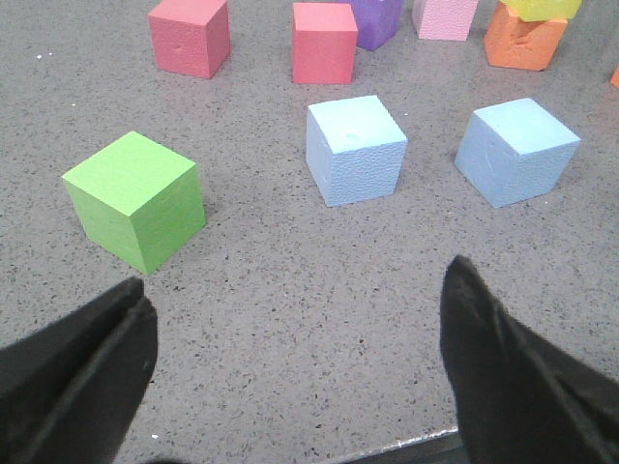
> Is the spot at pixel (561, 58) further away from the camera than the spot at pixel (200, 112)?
Yes
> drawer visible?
No
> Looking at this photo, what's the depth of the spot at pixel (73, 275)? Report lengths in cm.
32.8
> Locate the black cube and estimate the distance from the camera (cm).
Not found
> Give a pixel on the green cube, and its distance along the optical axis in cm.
(136, 200), 29.5 centimeters
